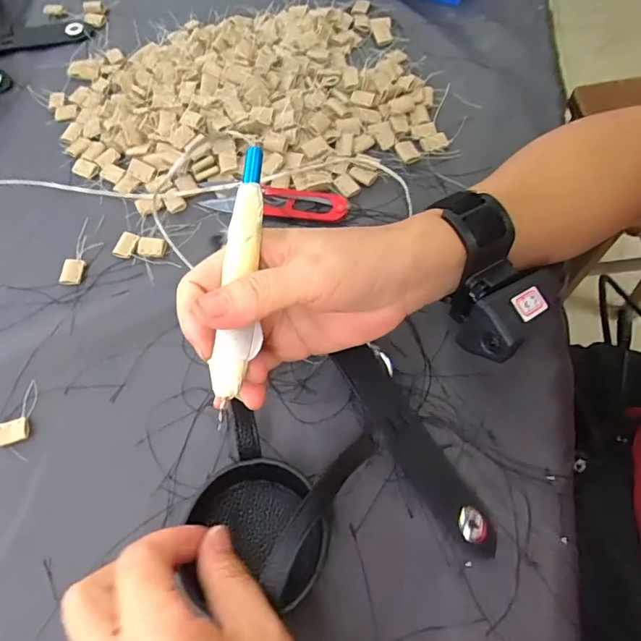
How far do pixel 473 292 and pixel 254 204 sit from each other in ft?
0.43

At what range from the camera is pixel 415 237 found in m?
0.26

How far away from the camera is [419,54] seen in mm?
447

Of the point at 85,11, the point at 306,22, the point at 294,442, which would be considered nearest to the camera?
the point at 294,442

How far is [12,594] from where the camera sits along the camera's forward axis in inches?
10.99

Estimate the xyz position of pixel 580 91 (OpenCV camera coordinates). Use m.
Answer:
(0.444, -0.391, 0.843)

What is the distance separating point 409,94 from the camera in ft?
1.38

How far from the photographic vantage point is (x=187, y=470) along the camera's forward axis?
0.30m

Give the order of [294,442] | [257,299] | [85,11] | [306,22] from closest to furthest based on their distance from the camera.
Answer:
1. [257,299]
2. [294,442]
3. [306,22]
4. [85,11]

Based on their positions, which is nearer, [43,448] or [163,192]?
[43,448]

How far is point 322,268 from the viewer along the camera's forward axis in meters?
0.23

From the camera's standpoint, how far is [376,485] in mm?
294

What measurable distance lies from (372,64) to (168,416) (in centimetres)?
34.2

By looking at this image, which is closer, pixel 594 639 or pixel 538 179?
pixel 538 179

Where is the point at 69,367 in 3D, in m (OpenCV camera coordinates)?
(-0.170, 0.032, 0.334)

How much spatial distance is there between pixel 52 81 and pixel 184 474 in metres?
0.40

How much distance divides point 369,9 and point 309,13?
0.06 m

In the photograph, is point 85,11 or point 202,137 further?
point 85,11

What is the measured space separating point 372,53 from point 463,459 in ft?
1.18

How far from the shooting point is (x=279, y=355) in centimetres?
28.4

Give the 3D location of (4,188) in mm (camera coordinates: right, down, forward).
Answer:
(-257, -107, 401)

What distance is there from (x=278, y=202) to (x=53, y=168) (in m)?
0.20

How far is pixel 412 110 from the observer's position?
0.41 m
